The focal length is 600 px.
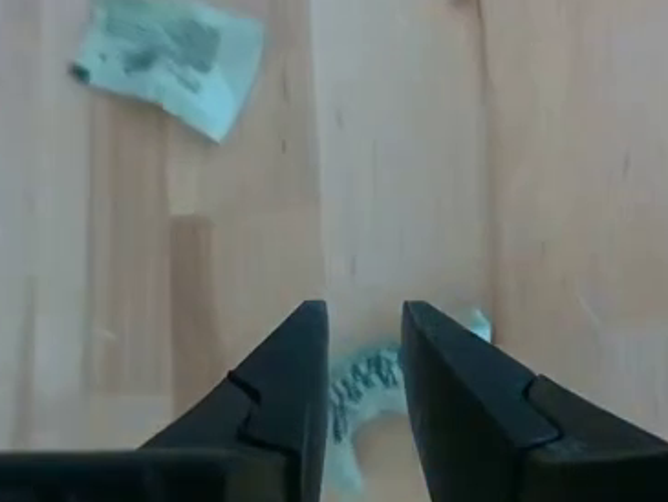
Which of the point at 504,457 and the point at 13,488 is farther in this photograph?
the point at 504,457

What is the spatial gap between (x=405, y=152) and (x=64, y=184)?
9.9 centimetres

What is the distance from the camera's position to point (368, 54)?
15.2 cm

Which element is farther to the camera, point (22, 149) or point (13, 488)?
point (22, 149)

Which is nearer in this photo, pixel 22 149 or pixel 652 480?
pixel 652 480

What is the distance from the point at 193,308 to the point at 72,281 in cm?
3.9

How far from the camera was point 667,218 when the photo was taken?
0.13 m

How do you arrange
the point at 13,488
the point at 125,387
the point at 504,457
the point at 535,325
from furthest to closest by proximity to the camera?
the point at 125,387, the point at 535,325, the point at 504,457, the point at 13,488

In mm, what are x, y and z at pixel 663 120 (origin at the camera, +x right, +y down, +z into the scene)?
(74, -29, 134)

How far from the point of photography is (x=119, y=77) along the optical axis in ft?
0.55

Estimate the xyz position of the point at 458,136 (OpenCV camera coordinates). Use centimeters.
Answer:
(3.0, -2.8, 14.4)

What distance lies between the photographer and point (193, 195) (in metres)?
0.16

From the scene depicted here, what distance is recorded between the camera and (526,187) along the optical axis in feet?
0.46

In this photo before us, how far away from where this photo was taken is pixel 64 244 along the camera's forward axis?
0.17 m

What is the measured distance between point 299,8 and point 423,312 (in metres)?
0.10

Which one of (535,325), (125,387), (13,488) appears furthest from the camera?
(125,387)

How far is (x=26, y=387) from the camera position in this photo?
16.7 centimetres

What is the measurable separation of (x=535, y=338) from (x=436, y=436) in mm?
59

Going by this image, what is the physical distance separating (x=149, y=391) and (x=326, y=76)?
0.10 metres

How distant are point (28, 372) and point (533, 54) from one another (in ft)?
0.52

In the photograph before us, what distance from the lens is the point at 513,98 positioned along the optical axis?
0.14 m

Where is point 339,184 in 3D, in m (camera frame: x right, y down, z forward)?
(0.001, -0.017, 0.150)

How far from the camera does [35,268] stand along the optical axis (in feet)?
0.56
